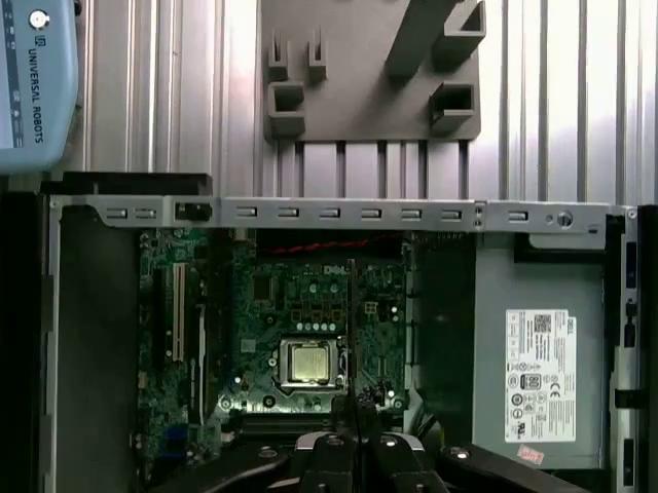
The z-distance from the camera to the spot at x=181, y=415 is 37.0 cm.
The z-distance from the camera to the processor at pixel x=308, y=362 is 37.0 cm.
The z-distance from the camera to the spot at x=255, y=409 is 37.4 cm.
